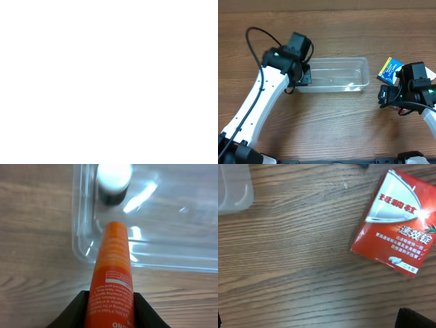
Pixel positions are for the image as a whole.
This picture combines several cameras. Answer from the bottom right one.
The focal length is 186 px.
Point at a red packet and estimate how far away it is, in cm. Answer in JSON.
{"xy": [404, 222], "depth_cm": 17.8}
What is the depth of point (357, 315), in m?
0.237
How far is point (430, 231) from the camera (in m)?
0.176
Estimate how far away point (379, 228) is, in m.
0.184
